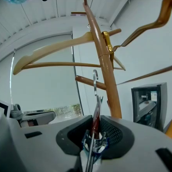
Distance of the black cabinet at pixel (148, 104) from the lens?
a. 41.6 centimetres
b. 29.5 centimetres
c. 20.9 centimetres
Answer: a
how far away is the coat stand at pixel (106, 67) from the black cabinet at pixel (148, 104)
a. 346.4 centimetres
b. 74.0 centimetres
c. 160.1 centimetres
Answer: b
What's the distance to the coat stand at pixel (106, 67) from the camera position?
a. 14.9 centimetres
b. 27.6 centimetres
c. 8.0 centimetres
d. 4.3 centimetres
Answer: a
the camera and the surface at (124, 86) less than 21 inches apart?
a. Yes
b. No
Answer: b
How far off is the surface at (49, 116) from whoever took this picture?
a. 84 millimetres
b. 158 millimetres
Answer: b
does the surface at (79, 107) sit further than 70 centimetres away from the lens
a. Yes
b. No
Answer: a
